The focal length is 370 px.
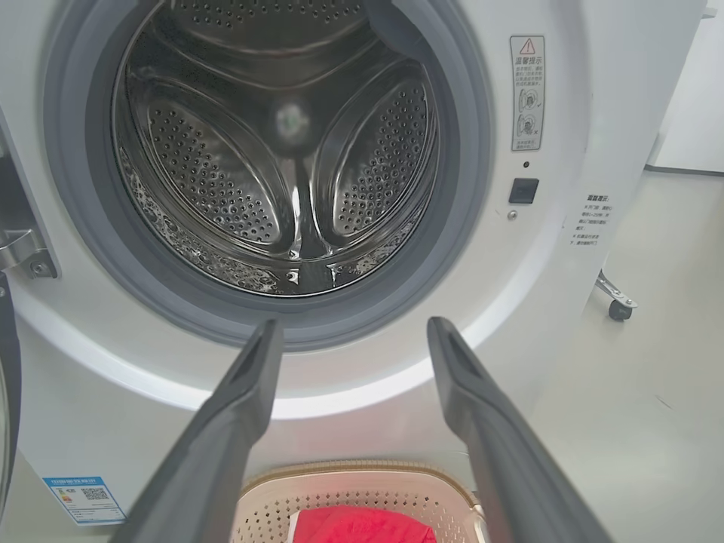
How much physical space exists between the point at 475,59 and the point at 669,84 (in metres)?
0.140

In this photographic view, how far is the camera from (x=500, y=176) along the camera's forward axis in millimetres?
280

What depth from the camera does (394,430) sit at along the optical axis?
1.290ft

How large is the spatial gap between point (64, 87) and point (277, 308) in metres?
0.212

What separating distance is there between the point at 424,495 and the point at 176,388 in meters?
0.299

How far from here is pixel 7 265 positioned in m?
0.239

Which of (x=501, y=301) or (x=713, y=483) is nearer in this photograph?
(x=501, y=301)

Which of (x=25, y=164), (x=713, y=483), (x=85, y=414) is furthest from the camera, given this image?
(x=713, y=483)

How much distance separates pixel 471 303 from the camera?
12.99 inches

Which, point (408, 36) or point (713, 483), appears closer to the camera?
point (408, 36)

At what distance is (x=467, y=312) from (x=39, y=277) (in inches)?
13.72

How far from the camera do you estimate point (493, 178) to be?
0.921 feet

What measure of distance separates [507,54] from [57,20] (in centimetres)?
27.3

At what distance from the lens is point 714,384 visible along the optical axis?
0.776 meters

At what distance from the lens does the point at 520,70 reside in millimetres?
247

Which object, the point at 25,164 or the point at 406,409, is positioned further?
the point at 406,409

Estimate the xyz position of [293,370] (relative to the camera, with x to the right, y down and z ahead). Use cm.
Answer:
(-6.5, 9.6, 34.9)

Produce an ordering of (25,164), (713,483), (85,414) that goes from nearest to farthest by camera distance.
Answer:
(25,164)
(85,414)
(713,483)

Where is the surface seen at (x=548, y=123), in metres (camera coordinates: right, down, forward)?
(0.131, -0.104, 0.263)

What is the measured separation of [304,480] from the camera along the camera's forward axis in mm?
387

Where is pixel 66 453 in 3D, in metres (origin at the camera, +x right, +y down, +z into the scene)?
(-0.300, 0.185, 0.346)

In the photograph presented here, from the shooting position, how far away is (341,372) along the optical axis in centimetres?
35.4

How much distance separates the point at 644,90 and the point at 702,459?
70.8 cm
